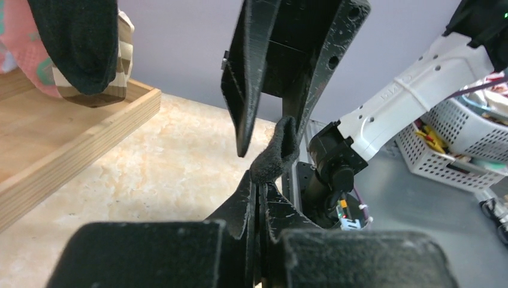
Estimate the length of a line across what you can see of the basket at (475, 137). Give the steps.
Physical size ≈ 10.1 cm
Opposite edges: (457, 153), (477, 114)
Apparent size = sqrt((477 - 457)^2 + (153 - 114)^2) = 44 px
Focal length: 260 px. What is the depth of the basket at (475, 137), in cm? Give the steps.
Distance from the camera = focal length * physical size / apparent size = 260 * 10.1 / 44 = 59.7 cm
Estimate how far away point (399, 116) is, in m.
0.36
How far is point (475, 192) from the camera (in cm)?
66.1
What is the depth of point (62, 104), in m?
0.50
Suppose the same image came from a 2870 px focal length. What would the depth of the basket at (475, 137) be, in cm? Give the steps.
Distance from the camera = focal length * physical size / apparent size = 2870 * 10.1 / 44 = 658.8 cm
